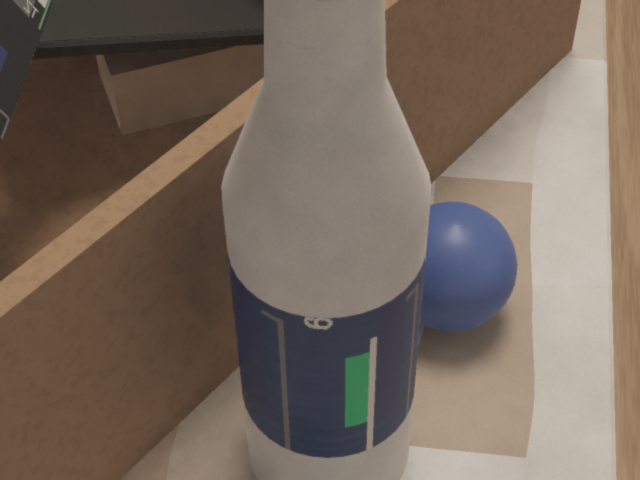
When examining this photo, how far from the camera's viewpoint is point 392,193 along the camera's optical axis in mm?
314

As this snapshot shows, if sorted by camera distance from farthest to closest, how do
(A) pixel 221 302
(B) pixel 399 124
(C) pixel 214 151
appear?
(A) pixel 221 302
(C) pixel 214 151
(B) pixel 399 124

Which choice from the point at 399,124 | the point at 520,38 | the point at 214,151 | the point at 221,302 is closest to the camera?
the point at 399,124

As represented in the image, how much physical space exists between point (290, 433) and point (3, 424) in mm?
91

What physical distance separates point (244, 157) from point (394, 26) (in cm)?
13.5

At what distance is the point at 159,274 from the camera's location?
38.4cm

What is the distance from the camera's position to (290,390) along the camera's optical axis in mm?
365

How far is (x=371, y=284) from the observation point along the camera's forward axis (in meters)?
0.327

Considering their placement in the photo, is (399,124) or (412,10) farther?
(412,10)

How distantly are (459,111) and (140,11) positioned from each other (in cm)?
14.4

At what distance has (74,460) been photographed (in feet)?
1.306

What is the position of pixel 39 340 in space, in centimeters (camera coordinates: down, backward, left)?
(3.0, -34.9, 8.3)

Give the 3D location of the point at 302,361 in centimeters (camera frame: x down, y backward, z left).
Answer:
(3.6, -35.1, 0.5)

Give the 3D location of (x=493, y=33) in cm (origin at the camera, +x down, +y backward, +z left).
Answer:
(-8.9, -50.5, -7.4)

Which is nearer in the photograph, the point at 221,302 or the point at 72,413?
the point at 72,413

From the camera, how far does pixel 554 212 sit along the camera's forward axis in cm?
51.7

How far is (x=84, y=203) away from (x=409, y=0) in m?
0.178

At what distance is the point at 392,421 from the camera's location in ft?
1.277

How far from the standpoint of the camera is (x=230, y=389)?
1.498 ft

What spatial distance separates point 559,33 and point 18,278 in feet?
1.064

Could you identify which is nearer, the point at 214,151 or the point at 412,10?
the point at 214,151

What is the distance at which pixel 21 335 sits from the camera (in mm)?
341

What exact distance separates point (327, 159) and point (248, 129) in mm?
27
